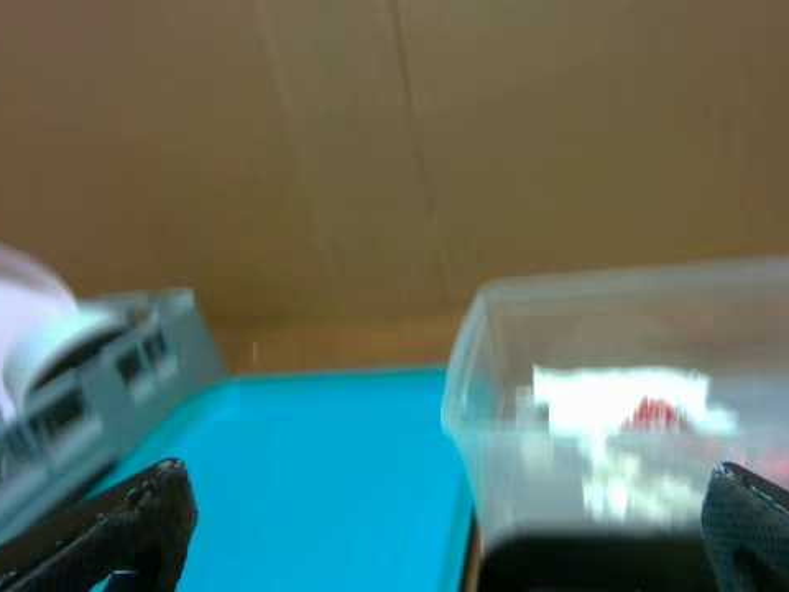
Input: would 30 cm of forward travel leave the gripper short of the dish rack at column 10, row 474
A. Yes B. No
Output: B.
Input: Right or left: which way to slide the gripper toward the dish rack at column 10, row 474?
A. right B. left
Output: B.
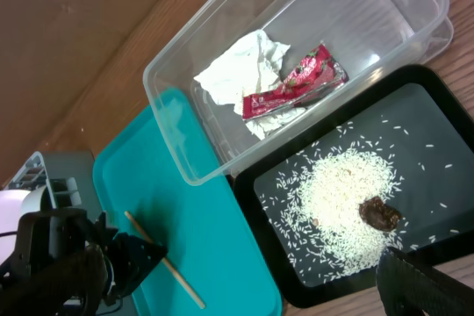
Input: would 18 cm of forward travel leave the gripper short of the crinkled red wrapper at column 319, row 73
A. Yes B. No
Output: A.
Input: Right or left: which way to slide the gripper toward the crinkled red wrapper at column 319, row 73?
A. left B. right
Output: B.
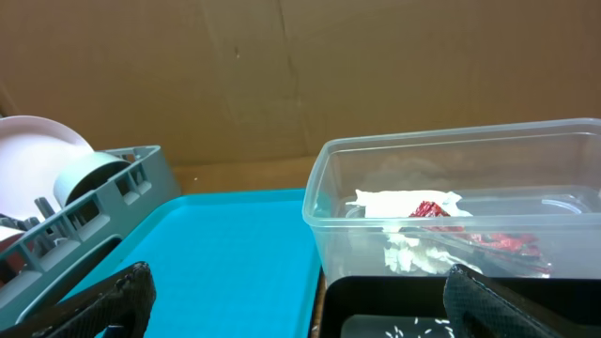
Input: would 10 cm of forward travel leave the gripper short of the dish rack at column 66, row 244
A. Yes B. No
Output: A.
Input: Right or left: which way to slide the gripper toward the dish rack at column 66, row 244?
A. right B. left
Output: B.
